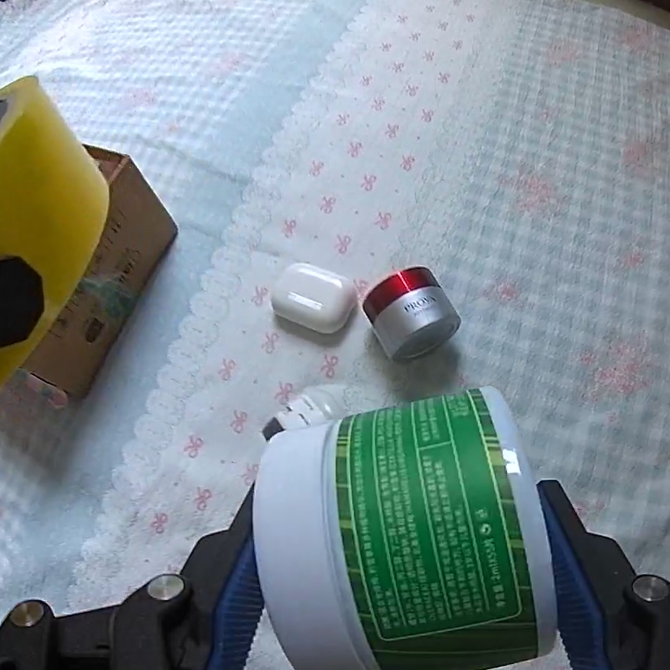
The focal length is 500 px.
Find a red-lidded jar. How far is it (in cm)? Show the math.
Pixel: (410, 312)
Edge pixels: (375, 331), (445, 295)
Span in the image = √((445 - 375)² + (331 - 295)²) = 79 px
Real span ≈ 5.0 cm
Distance = focal length · real span / span in the image = 500 · 5.0 / 79 = 31.6 cm
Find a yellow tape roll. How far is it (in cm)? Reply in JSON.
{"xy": [8, 184], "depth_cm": 7.4}
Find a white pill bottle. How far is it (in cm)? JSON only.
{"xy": [401, 536], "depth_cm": 8.0}
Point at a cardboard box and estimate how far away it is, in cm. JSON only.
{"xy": [62, 367], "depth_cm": 30.4}
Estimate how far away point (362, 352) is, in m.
0.35
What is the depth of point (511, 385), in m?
0.33
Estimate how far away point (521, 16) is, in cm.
46.2
